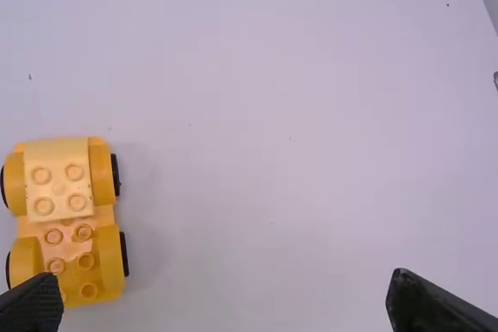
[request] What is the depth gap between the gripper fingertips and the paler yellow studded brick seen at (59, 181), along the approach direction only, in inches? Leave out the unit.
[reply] 3.4
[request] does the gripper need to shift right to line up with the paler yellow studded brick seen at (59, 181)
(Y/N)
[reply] N
